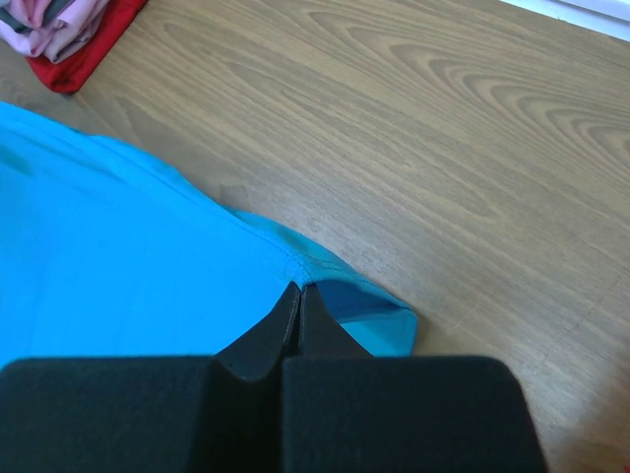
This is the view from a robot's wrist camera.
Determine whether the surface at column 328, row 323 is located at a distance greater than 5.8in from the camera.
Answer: No.
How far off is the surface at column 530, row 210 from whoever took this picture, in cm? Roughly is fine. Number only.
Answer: 24
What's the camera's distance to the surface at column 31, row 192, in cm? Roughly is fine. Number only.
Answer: 36
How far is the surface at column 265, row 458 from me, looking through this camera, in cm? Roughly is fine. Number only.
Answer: 6
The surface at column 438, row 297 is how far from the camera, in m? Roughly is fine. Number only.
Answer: 0.25
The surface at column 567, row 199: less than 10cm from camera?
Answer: No.
